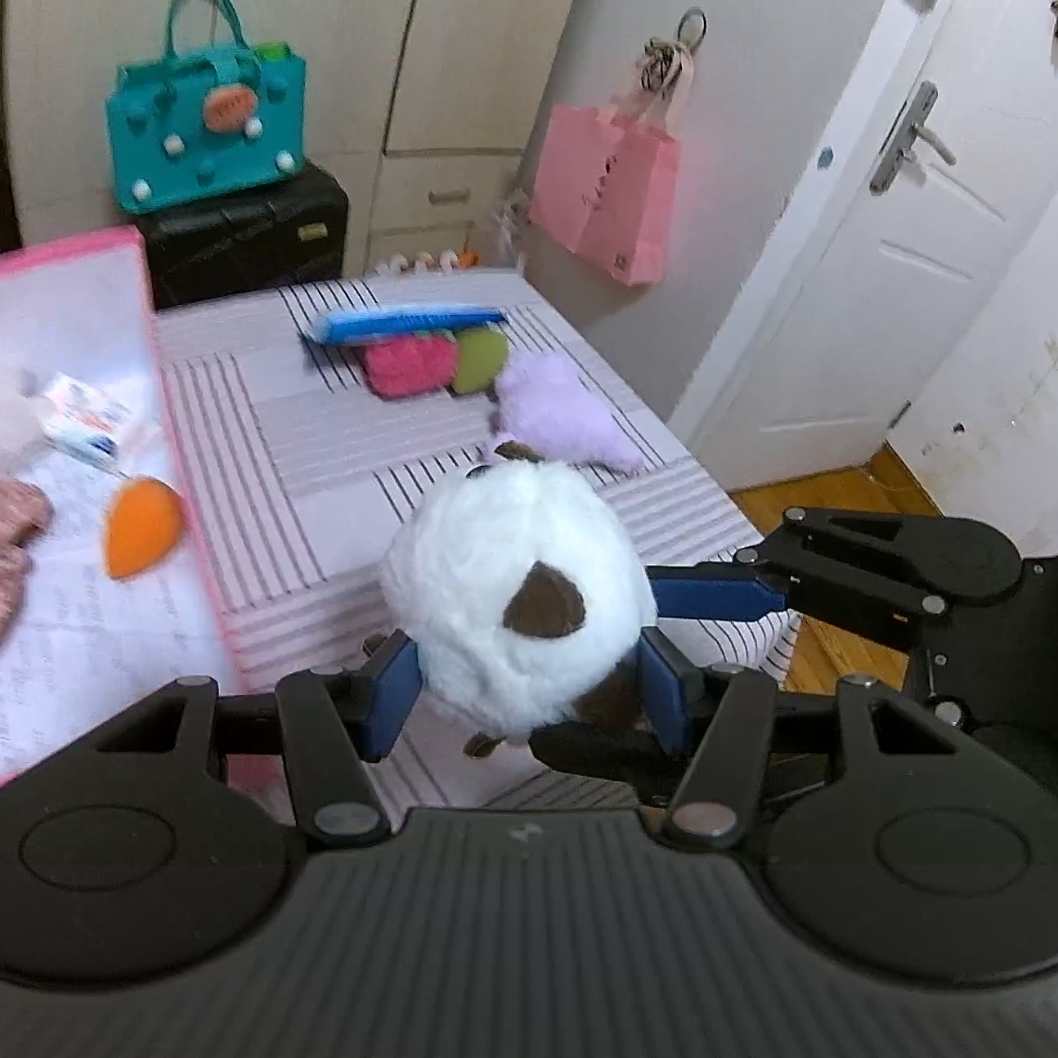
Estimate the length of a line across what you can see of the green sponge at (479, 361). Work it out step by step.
Physical size ≈ 4.6 cm
Endpoints: (476, 392), (484, 327)
Apparent size = √((484 − 476)² + (392 − 327)²) = 65 px
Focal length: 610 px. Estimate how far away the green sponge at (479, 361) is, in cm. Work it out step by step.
Depth = focal length × physical size / apparent size = 610 × 4.6 / 65 = 43.2 cm
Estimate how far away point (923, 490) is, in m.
1.55
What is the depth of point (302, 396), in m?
0.38
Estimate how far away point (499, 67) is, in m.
1.00
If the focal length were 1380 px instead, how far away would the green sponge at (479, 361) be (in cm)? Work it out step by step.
Depth = focal length × physical size / apparent size = 1380 × 4.6 / 65 = 97.7 cm
